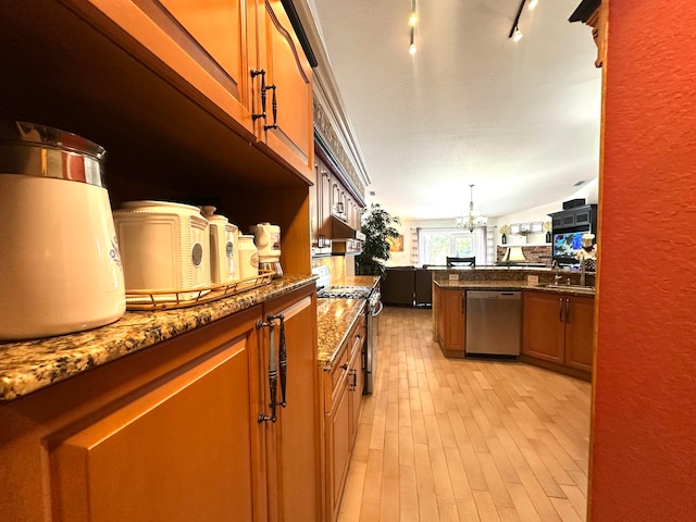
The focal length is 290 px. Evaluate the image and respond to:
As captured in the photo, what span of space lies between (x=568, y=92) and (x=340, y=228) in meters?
2.48

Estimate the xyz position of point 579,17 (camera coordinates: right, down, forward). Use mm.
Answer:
(763, -803, 966)

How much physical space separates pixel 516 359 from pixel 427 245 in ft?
26.8

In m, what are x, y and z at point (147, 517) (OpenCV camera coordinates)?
(-0.27, 0.35, 0.39)

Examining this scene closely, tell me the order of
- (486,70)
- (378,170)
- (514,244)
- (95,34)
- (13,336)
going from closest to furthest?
(13,336)
(95,34)
(486,70)
(378,170)
(514,244)

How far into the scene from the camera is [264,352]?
758 mm

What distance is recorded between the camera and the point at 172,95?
541mm

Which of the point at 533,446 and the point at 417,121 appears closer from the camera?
the point at 533,446

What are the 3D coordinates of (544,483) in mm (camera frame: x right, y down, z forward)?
(1161, 1315, 1730)

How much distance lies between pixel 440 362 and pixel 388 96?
2.99 m

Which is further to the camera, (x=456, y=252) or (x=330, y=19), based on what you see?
(x=456, y=252)

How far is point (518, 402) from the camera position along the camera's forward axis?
262 centimetres

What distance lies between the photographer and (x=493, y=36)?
1.95 metres

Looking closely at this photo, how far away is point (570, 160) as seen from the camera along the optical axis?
15.8ft

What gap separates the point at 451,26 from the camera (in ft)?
6.07

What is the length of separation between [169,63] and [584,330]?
382 cm

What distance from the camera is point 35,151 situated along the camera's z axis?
0.35 metres

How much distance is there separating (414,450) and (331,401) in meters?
1.13

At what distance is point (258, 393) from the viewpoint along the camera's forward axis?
0.72 meters

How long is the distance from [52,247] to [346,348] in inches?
54.6

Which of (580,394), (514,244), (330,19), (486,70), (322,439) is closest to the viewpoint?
(322,439)

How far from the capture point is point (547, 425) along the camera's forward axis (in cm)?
229

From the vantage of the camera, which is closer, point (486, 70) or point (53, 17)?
point (53, 17)
